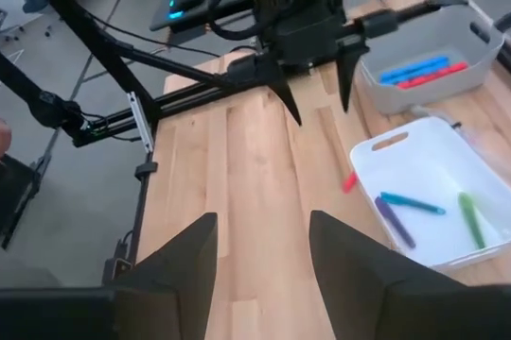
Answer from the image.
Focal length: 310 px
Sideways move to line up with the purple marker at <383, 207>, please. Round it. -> 0.22 m right
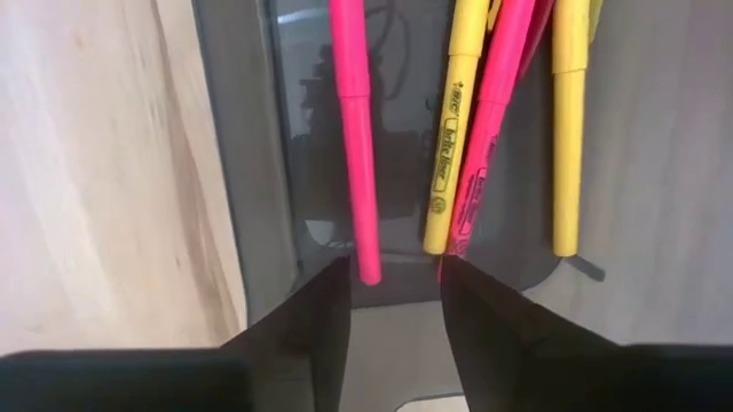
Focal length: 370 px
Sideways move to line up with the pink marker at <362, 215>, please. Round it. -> 0.01 m left
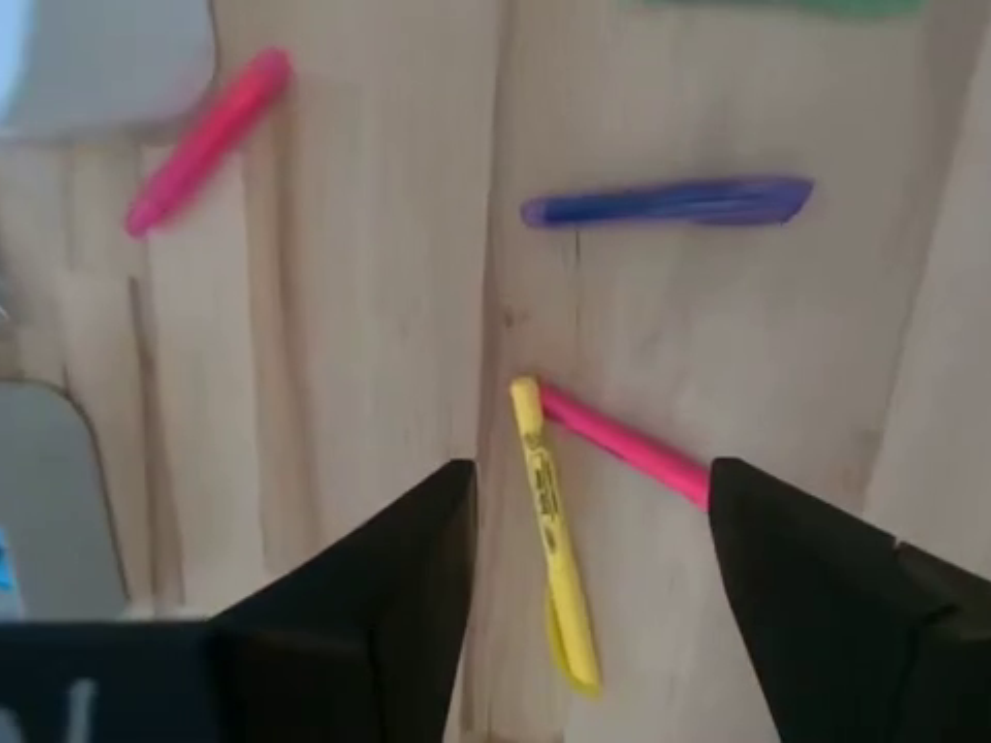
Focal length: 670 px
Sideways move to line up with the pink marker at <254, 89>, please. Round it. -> 0.11 m left
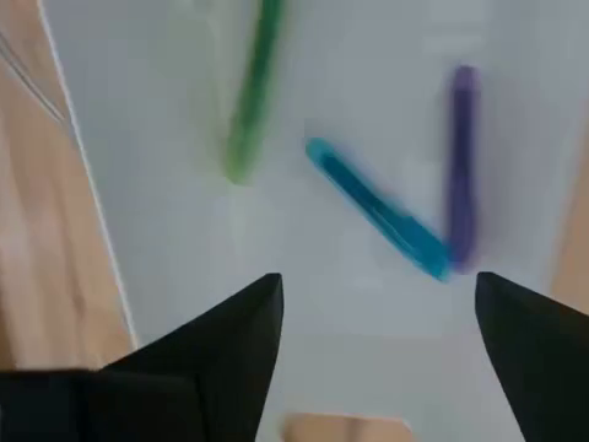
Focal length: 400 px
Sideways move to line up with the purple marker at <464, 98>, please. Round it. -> 0.04 m right
